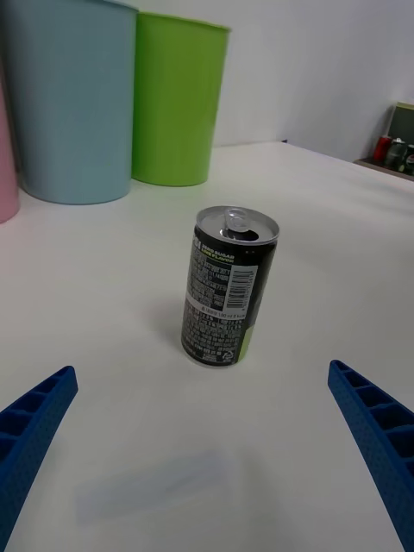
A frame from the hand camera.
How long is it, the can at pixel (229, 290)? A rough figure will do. Around 11 centimetres
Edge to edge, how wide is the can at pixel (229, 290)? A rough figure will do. Around 5 centimetres
